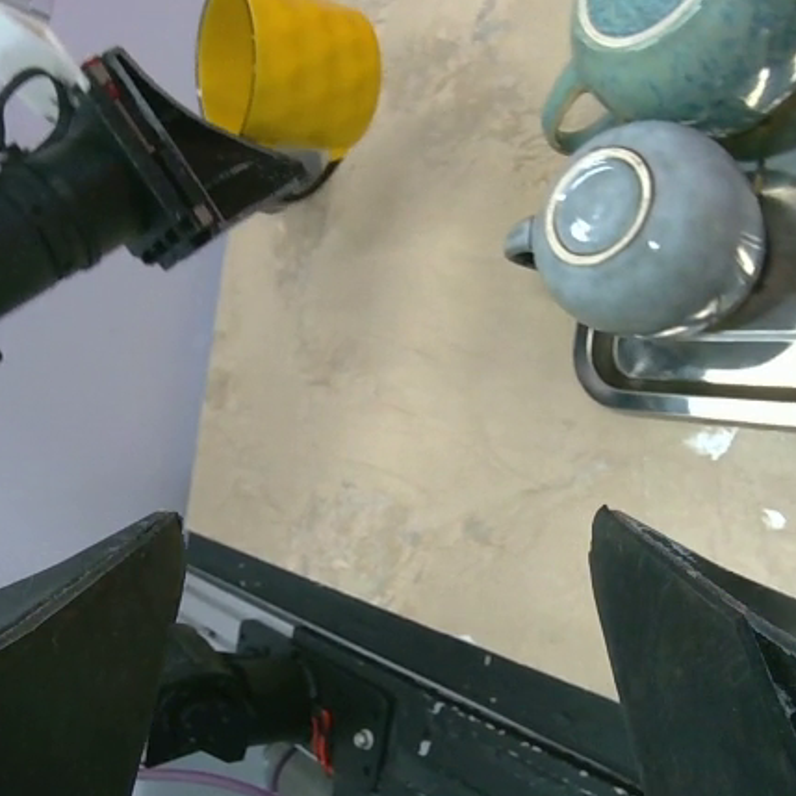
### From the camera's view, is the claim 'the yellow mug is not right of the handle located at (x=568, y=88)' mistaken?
no

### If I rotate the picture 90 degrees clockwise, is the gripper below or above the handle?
above

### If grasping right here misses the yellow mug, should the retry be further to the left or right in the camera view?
left

